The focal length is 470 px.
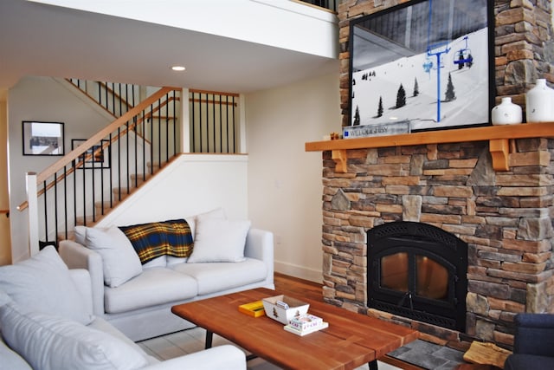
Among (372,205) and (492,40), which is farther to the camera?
(372,205)

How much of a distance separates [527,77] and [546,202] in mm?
816

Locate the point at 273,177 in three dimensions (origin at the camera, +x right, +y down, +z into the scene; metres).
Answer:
(-0.05, -0.10, 6.05)

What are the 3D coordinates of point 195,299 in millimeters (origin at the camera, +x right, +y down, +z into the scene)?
(-671, 938, 3850)

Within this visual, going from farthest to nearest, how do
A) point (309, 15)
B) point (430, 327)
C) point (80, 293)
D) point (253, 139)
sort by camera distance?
point (253, 139), point (309, 15), point (430, 327), point (80, 293)

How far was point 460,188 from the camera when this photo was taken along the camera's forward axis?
3342 millimetres

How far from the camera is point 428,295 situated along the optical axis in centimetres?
363

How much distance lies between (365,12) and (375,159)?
4.27ft

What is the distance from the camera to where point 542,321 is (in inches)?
91.1

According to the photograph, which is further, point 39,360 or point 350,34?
point 350,34

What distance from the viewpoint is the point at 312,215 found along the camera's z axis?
5.45 metres

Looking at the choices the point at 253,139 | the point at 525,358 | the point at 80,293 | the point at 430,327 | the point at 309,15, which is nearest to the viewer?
the point at 525,358

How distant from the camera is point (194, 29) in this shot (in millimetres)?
3545

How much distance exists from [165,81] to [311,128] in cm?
179

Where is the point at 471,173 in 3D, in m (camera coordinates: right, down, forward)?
(1.36, -0.08, 3.29)

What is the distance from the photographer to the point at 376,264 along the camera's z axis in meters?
3.96

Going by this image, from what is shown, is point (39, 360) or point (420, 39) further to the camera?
point (420, 39)

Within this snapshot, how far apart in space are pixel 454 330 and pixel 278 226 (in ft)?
9.50

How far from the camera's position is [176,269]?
408 cm

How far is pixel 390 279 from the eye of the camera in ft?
12.7

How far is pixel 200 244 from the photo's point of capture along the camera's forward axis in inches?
171

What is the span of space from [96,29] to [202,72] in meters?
1.63

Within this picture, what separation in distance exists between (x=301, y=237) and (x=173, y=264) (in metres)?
1.80
